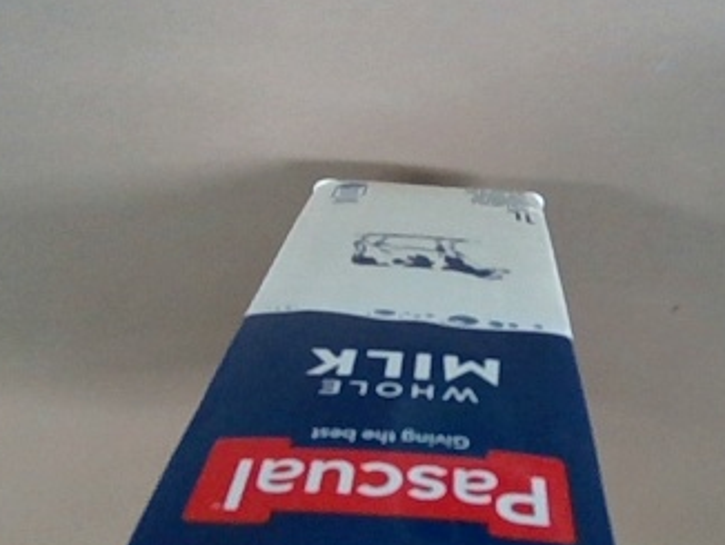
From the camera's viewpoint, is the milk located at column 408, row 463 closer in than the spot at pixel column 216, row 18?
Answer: Yes
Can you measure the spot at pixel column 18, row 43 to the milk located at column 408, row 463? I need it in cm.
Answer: 24.9cm
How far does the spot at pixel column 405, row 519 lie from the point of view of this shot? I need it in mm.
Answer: 118mm
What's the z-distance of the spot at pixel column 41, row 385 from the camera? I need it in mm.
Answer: 372mm
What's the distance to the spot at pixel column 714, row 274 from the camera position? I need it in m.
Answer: 0.343m
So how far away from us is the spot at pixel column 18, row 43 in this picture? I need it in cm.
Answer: 31.6cm
